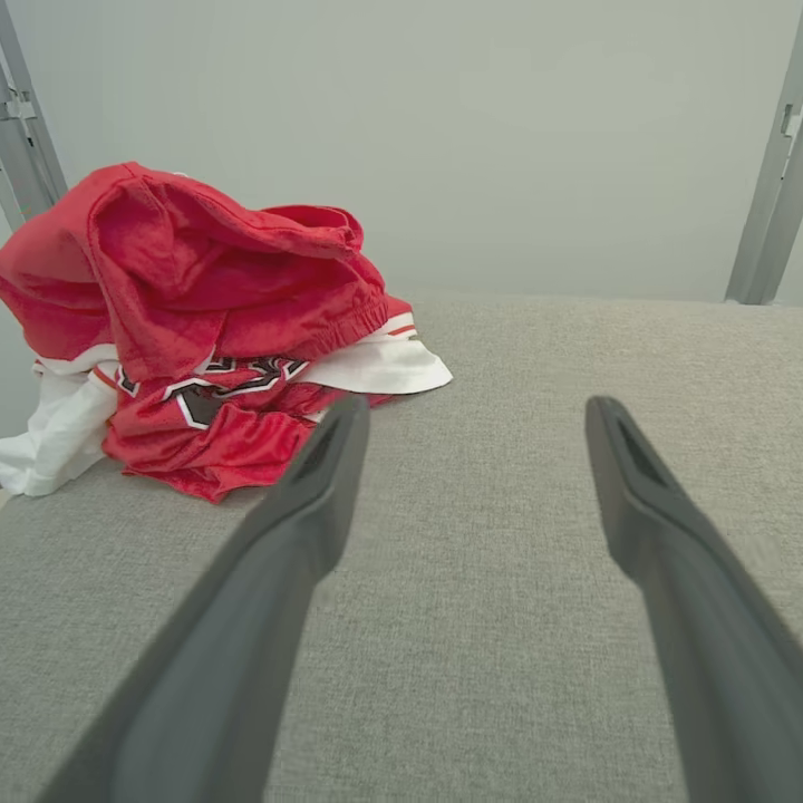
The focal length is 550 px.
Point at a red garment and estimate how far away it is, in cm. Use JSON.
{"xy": [184, 277], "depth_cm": 26.5}
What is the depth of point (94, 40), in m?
0.670
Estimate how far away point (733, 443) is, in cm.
31.4
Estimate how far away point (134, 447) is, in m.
0.285
